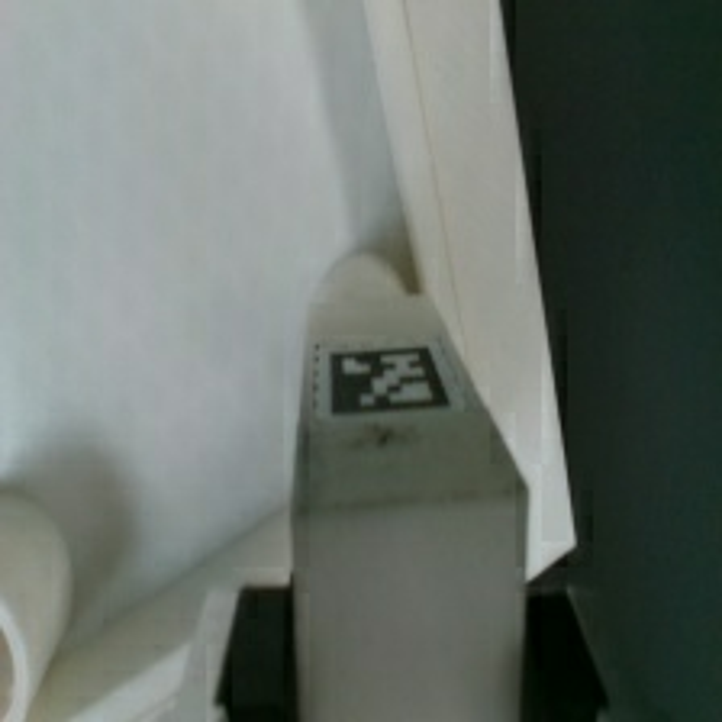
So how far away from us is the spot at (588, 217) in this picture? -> I'd estimate 15.7 cm.
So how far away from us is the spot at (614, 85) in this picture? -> I'd estimate 15.0 cm.
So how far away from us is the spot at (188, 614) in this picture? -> I'd estimate 14.6 cm.
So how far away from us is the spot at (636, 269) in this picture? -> I'd estimate 16.2 cm.
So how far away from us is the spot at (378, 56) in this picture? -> I'd estimate 12.1 cm.
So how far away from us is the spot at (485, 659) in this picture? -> I'd estimate 6.7 cm.
